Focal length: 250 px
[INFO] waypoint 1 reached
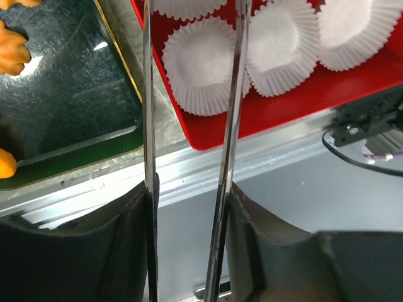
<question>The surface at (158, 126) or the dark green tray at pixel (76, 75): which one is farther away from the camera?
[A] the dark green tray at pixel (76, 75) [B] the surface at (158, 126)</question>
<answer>B</answer>
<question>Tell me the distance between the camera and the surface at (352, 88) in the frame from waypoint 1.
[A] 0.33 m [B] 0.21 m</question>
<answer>B</answer>
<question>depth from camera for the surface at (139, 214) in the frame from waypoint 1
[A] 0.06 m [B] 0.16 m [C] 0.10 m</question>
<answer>C</answer>
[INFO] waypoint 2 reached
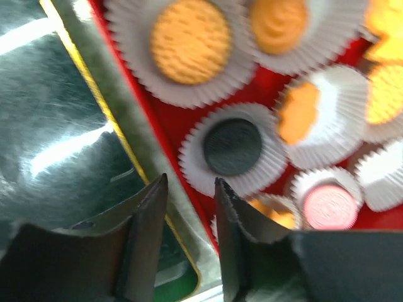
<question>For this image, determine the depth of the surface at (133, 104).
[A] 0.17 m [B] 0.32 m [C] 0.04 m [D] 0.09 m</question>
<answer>A</answer>
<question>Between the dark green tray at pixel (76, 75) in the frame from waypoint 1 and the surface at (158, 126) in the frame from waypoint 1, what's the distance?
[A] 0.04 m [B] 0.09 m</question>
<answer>B</answer>
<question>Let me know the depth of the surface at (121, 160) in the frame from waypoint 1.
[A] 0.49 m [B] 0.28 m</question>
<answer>B</answer>
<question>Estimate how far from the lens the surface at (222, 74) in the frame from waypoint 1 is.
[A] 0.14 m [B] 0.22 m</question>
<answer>B</answer>
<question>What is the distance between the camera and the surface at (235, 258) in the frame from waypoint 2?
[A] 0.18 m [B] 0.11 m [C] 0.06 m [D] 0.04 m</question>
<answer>C</answer>
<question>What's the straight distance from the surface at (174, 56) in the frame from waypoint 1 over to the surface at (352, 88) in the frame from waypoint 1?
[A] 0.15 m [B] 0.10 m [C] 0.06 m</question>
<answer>A</answer>
